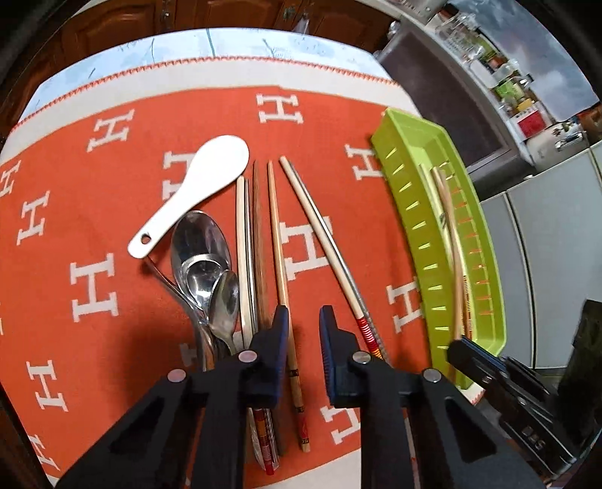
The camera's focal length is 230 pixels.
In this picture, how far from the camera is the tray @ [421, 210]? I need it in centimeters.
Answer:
The tray @ [421, 210] sits about 19.4 centimeters away.
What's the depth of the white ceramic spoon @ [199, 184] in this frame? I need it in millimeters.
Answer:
It's roughly 153 millimeters from the lens.
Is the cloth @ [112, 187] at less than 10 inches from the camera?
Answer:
yes
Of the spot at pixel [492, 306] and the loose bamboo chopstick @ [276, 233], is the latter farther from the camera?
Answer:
no
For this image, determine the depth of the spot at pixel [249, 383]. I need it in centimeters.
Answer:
Depth: 7.0 centimeters.
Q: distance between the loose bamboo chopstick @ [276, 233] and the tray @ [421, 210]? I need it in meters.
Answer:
My estimate is 0.136 meters.
